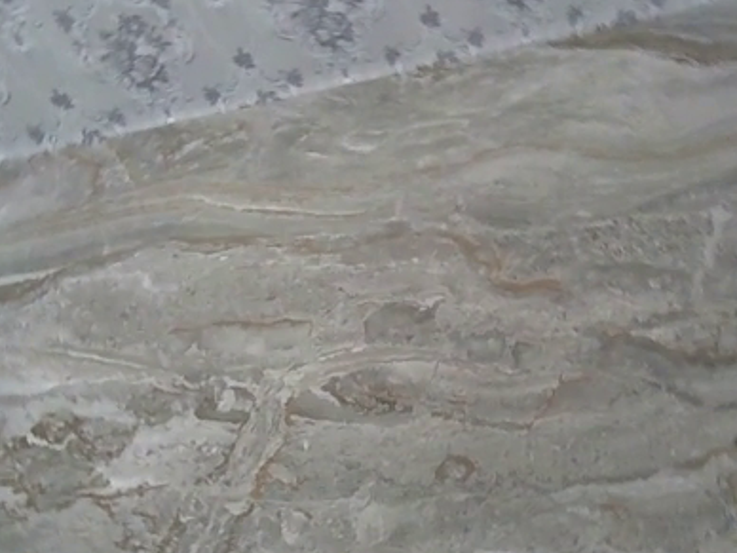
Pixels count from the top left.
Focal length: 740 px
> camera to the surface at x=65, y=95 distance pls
About 48.5 centimeters from the camera.
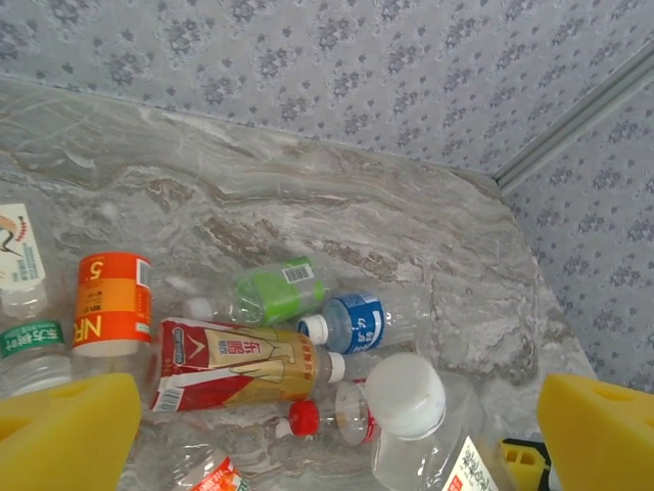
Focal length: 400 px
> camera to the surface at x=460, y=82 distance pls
About 64.2 centimeters from the camera.
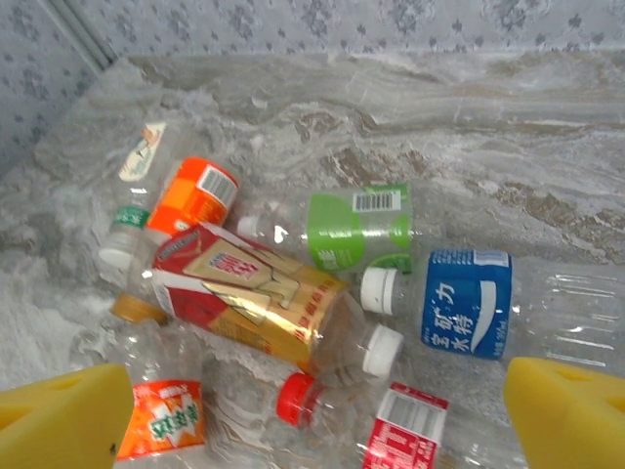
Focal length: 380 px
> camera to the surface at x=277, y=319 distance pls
About 23.2 centimeters from the camera.
